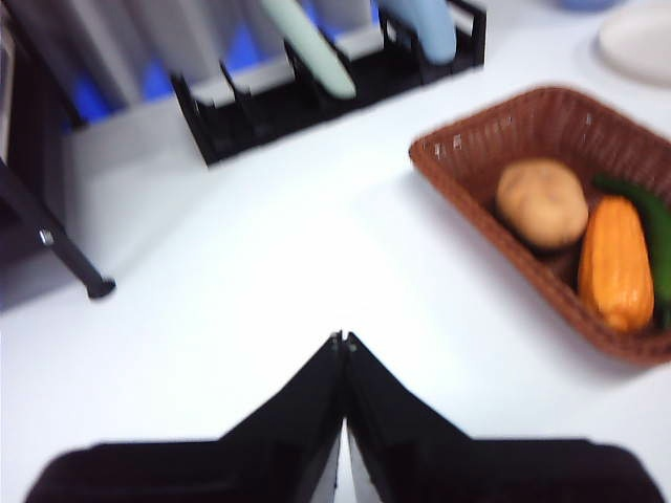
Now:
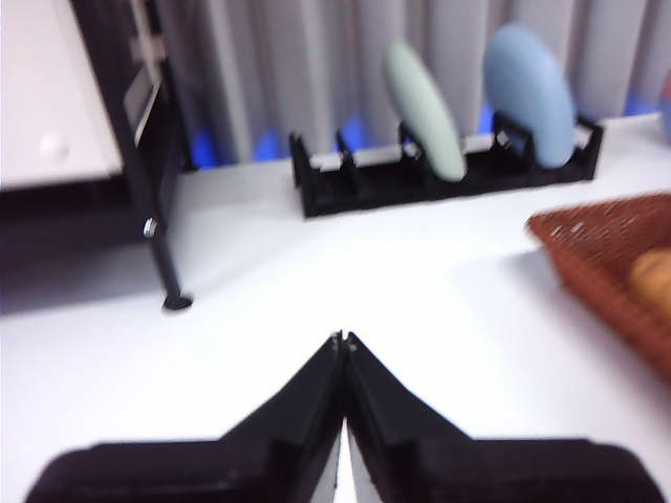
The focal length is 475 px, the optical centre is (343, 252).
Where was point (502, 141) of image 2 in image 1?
[394, 38]
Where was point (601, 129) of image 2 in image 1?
[482, 13]
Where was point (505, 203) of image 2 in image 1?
[401, 111]
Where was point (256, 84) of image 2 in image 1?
[120, 16]
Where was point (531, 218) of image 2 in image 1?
[412, 145]
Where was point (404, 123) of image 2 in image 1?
[286, 42]
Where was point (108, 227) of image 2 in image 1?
[3, 248]
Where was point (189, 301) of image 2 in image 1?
[112, 284]
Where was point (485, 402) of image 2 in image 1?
[386, 330]
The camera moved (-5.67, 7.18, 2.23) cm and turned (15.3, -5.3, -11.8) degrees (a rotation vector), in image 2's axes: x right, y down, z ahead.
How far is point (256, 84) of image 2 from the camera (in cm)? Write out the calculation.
Same point in image 1: (120, 16)
Lens distortion: small
With the camera's turn undone = (120, 16) rotated by (-15.3, 5.3, 11.8) degrees = (223, 133)
Parallax in y = 133 − 84 = 49 px
Pixels from centre = 133 − 252 = -119 px
Depth = (focal length × move down − pixels from centre × move ahead) ÷ parallax = (475 × 7.18 − (-119) × 2.23) ÷ 49 = (3410.5 − (-265.37)) ÷ 49 = 3675.87 ÷ 49 = 75.0 cm
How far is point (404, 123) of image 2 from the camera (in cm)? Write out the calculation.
Same point in image 1: (286, 42)
Lens distortion: small
With the camera's turn undone = (286, 42) rotated by (-15.3, 5.3, 11.8) degrees = (361, 178)
Parallax in y = 178 − 123 = 55 px
Pixels from centre = 178 − 252 = -74 px
Depth = (focal length × move down − pixels from centre × move ahead) ÷ parallax = (475 × 7.18 − (-74) × 2.23) ÷ 55 = (3410.5 − (-165.02)) ÷ 55 = 3575.52 ÷ 55 = 65.0 cm
